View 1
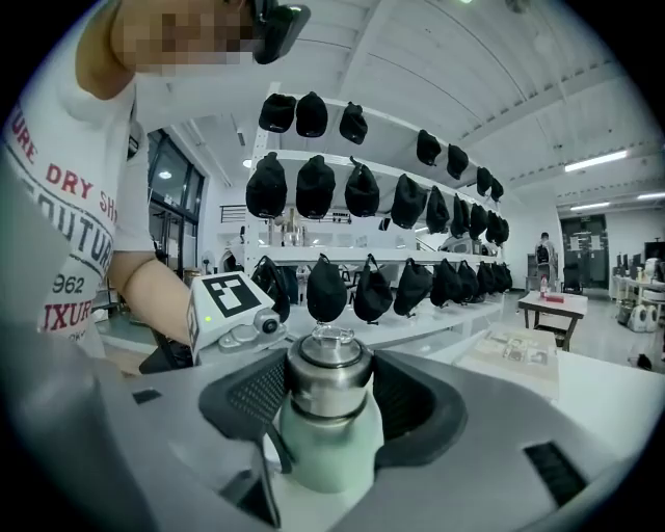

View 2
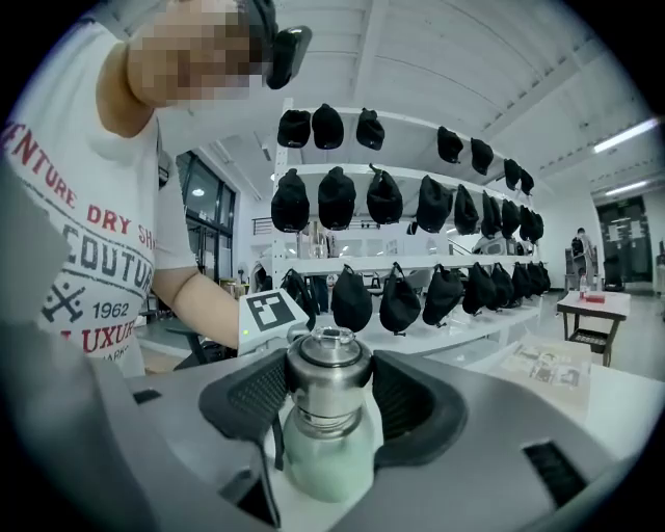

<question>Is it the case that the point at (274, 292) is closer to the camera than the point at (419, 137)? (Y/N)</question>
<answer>Y</answer>
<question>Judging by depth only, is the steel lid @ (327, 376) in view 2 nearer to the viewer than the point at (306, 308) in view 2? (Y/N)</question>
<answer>Y</answer>
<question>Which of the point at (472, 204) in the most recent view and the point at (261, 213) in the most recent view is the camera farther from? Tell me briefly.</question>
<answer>the point at (261, 213) in the most recent view</answer>
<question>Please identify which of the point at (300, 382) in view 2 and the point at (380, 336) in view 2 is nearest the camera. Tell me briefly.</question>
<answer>The point at (300, 382) in view 2, by the look of it.</answer>
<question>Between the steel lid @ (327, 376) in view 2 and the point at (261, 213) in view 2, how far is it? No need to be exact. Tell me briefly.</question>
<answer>Roughly 7261 mm in a straight line.</answer>
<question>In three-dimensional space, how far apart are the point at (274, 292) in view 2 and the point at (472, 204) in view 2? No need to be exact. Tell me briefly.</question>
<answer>Around 919 mm.</answer>
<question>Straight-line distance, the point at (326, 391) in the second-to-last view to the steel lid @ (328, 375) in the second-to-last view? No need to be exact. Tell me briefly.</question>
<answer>They're about 12 mm apart.</answer>
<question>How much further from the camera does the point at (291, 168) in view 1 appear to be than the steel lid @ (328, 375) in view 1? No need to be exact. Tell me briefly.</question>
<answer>The point at (291, 168) in view 1 sits 518 mm further back.</answer>
